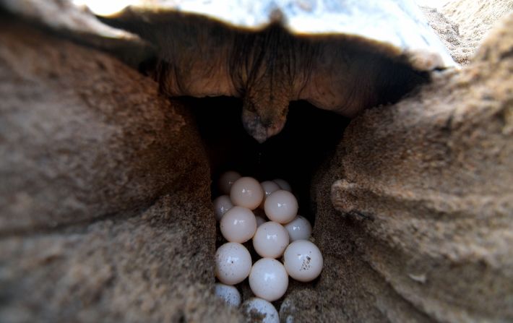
Can you tell how far the white round egg at (268,279) is from the camera in millimeters? Digits only.
=> 386
In terms of distance to the camera, which is greater: the spot at pixel (148,150) or the spot at pixel (322,271)?
=> spot at pixel (322,271)
Could you estimate how far the spot at pixel (268,74) is from the camera in millimeters? Digits only.
=> 346
Find the distance between the spot at pixel (148,150) and the white round egg at (268,279). (in millimeters) Digits only.
=> 179
does the spot at pixel (407,235) sit further than 450 millimeters away from the lens
=> No.
Estimate how far the spot at pixel (407,235) lies from the spot at pixel (322,271) in the physical scene. (in millimeters) Digits only.
=> 120
